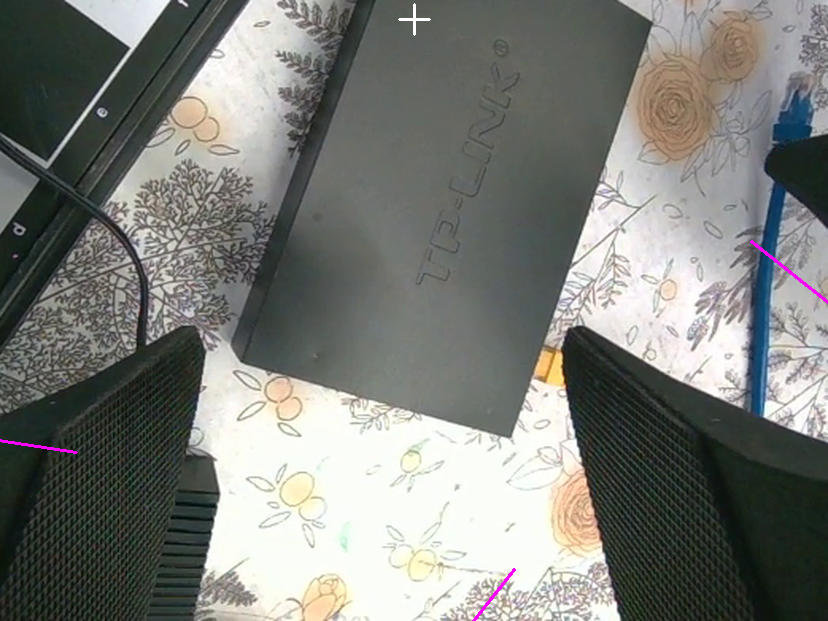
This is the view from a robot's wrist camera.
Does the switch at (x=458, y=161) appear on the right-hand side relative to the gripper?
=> Yep.
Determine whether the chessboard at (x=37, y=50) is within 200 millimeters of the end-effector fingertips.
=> Yep.
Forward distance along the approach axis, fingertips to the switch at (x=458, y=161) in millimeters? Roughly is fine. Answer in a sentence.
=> Depth-wise, along the approach, the switch at (x=458, y=161) lies in front of the fingers by 83 millimeters.
